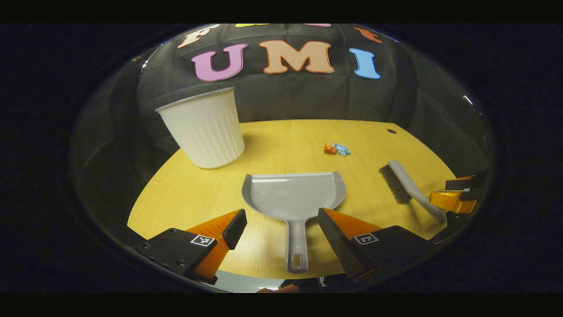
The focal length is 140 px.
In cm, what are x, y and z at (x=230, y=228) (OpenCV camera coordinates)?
(-4.3, 6.7, 10.0)

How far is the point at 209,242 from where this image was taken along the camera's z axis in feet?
0.21

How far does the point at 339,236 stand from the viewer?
0.08 m

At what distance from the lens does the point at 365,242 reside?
6.0 centimetres

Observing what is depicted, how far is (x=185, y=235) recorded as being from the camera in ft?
0.22

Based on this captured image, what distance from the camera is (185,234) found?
67 millimetres

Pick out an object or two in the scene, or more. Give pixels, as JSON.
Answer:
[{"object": "dustpan", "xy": [293, 197]}]

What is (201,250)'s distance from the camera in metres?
0.05

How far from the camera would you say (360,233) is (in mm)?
79

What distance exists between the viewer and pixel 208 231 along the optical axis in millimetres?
85

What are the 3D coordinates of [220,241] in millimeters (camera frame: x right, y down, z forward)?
(-45, 68, 78)
